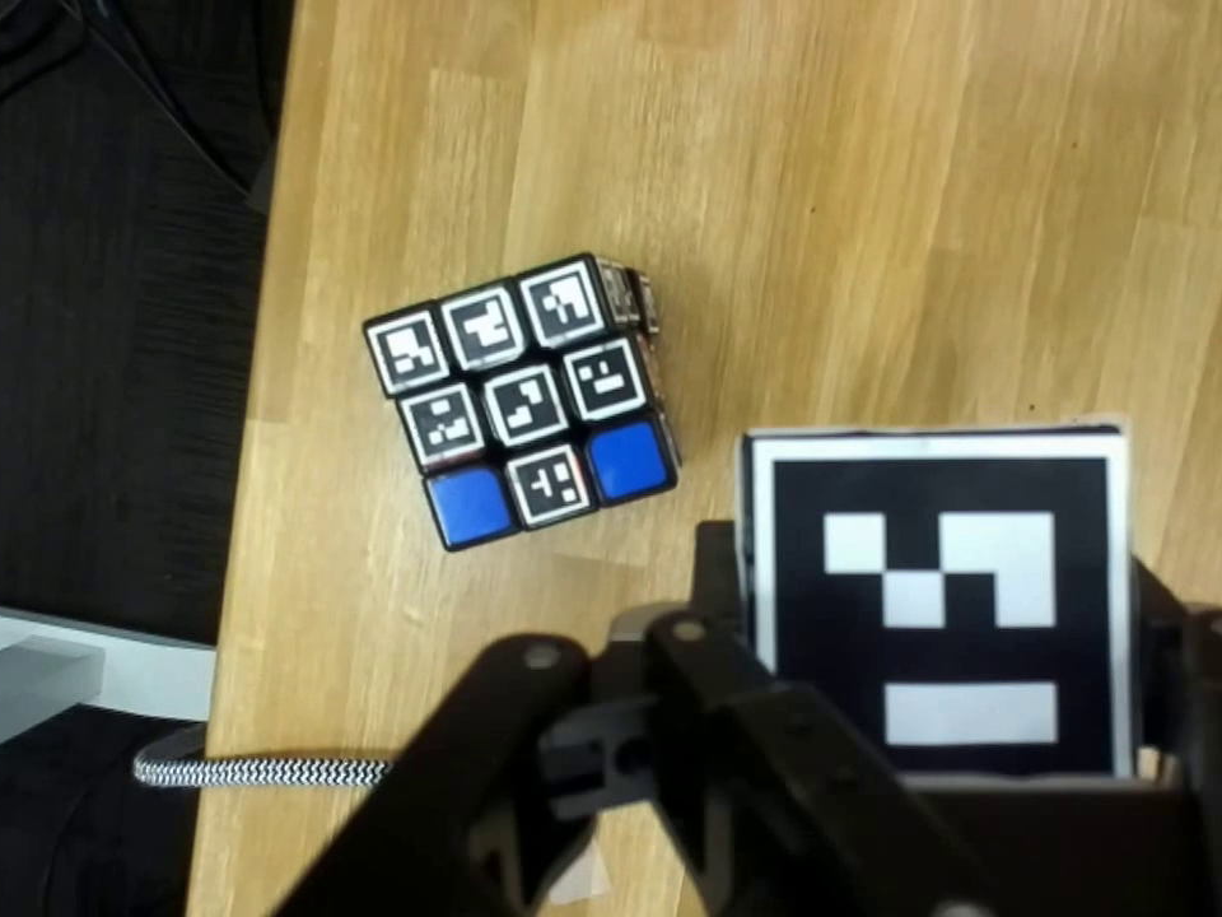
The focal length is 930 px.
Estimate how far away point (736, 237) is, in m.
0.253
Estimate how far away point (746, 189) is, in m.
0.251
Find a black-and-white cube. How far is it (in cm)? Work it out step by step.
Position in the image: (522, 392)
Endpoints: (513, 369), (535, 441)
Span in pixels = sqrt((535 - 513)^2 + (441 - 369)^2) = 75 px
Real span: about 1.6 cm
Distance from the camera = focal length * real span / span in pixels = 930 * 1.6 / 75 = 19.8 cm
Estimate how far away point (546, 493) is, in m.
0.208
